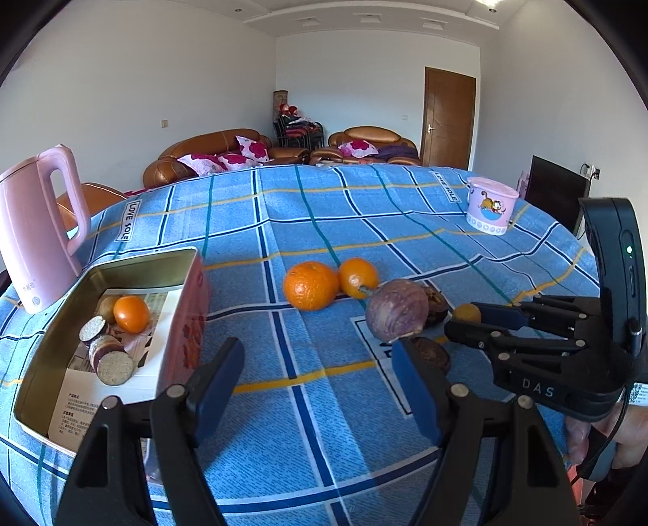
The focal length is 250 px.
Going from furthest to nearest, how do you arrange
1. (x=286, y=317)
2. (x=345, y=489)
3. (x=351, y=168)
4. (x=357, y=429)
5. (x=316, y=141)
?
(x=316, y=141) > (x=351, y=168) > (x=286, y=317) > (x=357, y=429) > (x=345, y=489)

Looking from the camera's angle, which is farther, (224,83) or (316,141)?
(316,141)

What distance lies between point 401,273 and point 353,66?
4.455 metres

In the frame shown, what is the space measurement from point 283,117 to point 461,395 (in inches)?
166.80

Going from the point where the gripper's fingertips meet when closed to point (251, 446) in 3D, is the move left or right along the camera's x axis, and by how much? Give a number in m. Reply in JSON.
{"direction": "left", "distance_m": 0.038}

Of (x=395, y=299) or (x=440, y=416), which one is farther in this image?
(x=395, y=299)

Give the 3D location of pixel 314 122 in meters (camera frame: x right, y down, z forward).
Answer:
(-0.044, -2.589, 3.575)

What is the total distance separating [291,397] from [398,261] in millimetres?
196

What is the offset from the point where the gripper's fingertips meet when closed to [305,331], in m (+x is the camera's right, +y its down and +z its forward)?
(-0.009, 0.009, 0.062)

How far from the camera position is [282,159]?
2955 millimetres

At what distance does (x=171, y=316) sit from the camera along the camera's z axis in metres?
0.202

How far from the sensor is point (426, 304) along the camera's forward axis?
16.2cm

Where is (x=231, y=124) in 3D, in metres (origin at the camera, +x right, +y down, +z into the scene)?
(-1.198, -2.134, 2.843)

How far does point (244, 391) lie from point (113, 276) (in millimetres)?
208

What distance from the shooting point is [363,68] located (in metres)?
2.951

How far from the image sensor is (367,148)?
301.7cm

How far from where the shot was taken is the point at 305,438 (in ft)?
0.404

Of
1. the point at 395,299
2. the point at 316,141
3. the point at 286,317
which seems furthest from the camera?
the point at 316,141

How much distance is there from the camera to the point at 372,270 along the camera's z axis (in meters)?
0.221

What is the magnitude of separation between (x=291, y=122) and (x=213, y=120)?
51.77 inches

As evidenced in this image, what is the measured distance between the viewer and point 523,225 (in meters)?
0.347

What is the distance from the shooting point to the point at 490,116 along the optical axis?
2475 millimetres

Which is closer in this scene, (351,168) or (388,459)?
(388,459)

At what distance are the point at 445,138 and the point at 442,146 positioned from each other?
6.58 inches

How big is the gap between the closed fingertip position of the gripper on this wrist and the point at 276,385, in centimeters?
5.2

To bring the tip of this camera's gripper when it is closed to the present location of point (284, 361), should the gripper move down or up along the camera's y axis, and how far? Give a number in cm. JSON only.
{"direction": "down", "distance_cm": 2.6}

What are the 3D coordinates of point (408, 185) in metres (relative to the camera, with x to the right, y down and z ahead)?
(0.181, -0.180, 0.441)
